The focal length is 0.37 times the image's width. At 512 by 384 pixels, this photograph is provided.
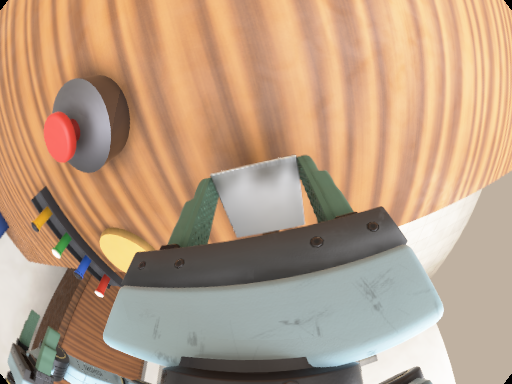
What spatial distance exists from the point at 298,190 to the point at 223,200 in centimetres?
6.4

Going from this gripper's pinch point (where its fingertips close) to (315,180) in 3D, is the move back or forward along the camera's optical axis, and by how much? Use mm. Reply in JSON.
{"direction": "back", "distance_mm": 44}

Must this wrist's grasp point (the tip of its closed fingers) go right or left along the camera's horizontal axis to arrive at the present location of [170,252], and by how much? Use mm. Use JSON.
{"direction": "left", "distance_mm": 35}

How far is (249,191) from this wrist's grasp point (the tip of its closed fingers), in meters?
0.013

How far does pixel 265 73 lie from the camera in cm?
14.9

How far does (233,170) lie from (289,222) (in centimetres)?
7.4

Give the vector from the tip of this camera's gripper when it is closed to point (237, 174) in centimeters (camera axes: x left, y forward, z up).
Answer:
(1.4, -0.5, 0.2)

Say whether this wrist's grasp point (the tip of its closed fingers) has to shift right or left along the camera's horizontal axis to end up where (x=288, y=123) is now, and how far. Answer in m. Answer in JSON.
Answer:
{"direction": "right", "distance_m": 0.032}

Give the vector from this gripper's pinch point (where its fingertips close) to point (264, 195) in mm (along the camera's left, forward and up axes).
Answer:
(-7, 6, -15)

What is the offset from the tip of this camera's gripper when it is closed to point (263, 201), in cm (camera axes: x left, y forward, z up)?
(-0.7, 1.0, -2.0)

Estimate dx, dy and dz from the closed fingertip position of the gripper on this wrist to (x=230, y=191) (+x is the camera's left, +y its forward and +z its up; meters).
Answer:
(0.021, 0.004, -0.012)

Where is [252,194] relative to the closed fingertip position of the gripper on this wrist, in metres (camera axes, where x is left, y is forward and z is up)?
(0.003, 0.006, -0.014)

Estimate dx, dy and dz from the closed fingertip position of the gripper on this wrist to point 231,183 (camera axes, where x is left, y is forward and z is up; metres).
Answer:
(0.020, -0.001, -0.005)

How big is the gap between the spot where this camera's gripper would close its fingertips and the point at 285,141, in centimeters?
6.1

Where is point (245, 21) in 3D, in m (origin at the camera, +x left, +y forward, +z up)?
(0.009, 0.120, 0.152)

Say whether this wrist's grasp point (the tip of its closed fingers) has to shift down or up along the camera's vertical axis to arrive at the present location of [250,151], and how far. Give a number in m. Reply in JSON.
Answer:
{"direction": "up", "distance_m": 0.030}

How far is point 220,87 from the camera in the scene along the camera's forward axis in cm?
15.6

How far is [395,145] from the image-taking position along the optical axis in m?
0.185

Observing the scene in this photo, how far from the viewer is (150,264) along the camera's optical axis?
67mm

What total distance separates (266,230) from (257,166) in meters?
0.069
